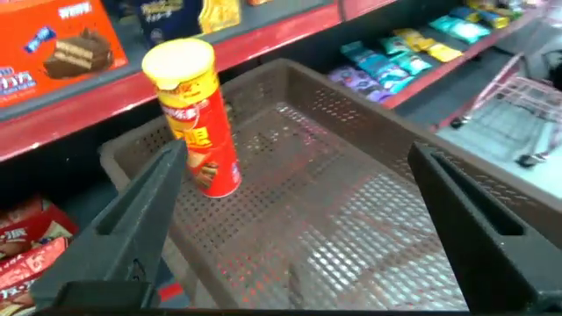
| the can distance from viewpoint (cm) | 32.1 |
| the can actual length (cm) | 22.3 |
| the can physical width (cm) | 7.0 |
